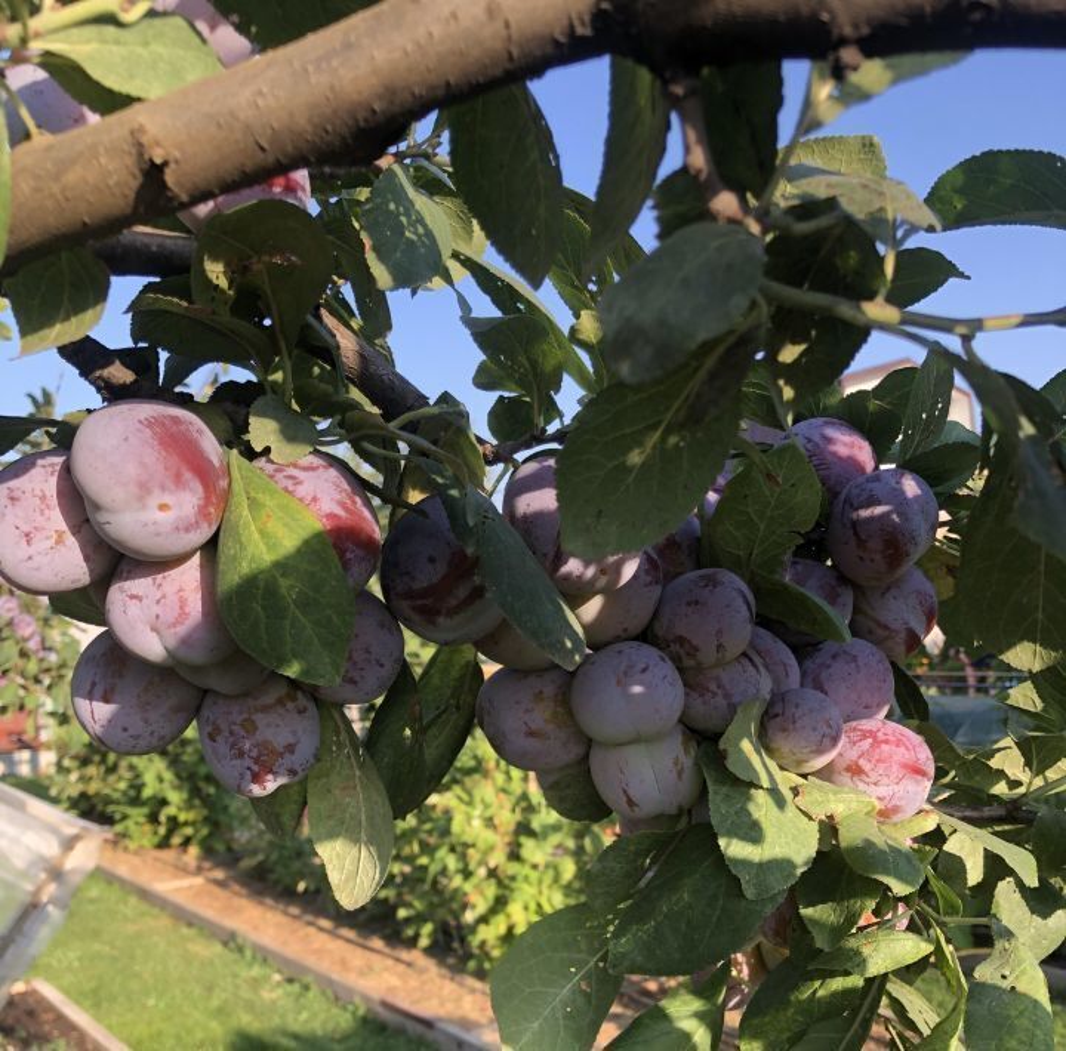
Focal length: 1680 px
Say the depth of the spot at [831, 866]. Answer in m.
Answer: About 0.52 meters
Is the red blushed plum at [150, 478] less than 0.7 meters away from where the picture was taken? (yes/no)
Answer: Yes
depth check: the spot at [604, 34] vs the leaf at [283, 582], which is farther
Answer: The leaf at [283, 582]
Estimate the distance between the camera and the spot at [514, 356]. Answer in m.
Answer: About 0.57 meters
